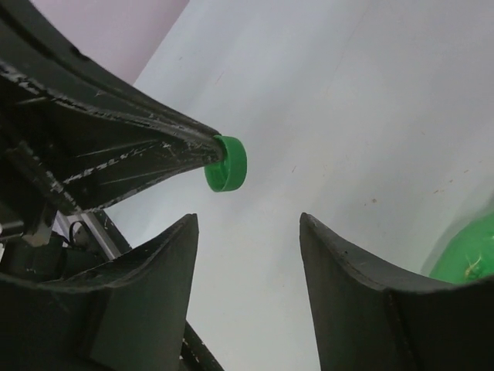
versus the green cap at x=225, y=175, the translucent green plastic bottle in camera depth: farther
In the image, the sideways direction away from the green cap at x=225, y=175 for the gripper is right.
Measured against the translucent green plastic bottle, the green cap at x=225, y=175 falls to the left in the image.
Toward the green cap at x=225, y=175, the translucent green plastic bottle must move in the image in this vertical direction: up.
